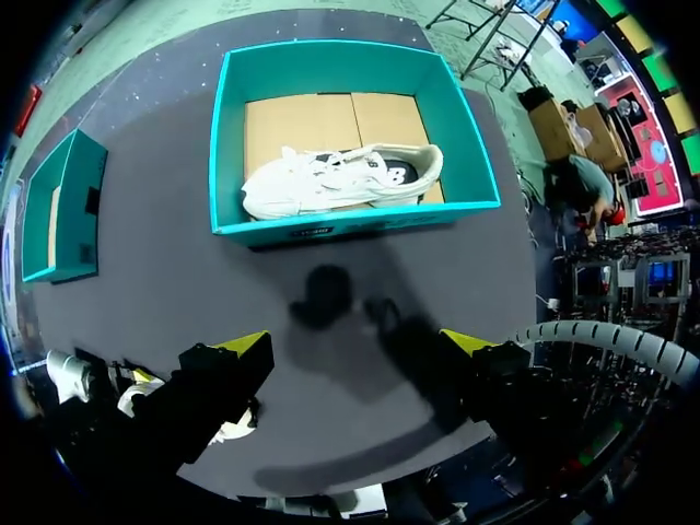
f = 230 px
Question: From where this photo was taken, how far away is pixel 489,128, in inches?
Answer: 18.4 inches

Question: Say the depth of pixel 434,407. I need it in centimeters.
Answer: 38.9 centimeters

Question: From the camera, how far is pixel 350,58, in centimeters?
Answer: 29.0 centimeters

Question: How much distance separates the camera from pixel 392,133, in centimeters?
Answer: 39.8 centimeters

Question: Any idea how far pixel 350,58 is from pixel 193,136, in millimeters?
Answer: 326 millimeters

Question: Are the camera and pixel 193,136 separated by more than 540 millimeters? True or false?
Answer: false

